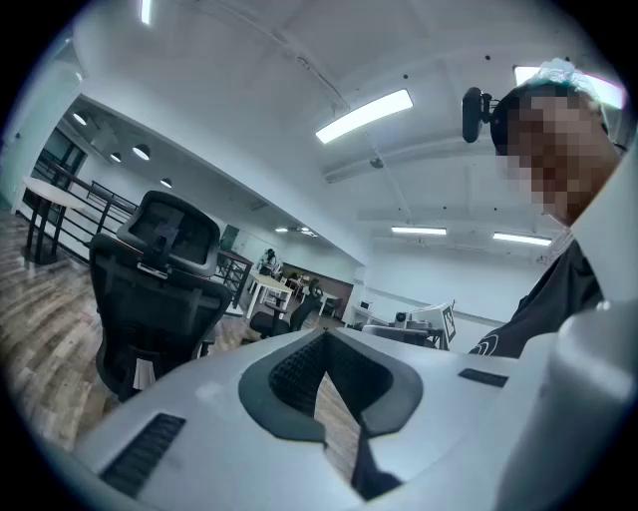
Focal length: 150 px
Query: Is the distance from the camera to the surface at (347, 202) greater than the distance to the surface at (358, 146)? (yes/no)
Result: Yes.
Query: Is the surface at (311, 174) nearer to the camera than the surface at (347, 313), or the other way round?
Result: The surface at (311, 174), by the look of it.
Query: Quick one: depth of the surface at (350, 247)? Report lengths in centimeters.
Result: 417 cm, roughly.
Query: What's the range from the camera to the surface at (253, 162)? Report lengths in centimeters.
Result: Looks like 229 cm.
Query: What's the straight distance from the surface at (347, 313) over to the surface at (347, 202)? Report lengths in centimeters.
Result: Close to 343 cm.
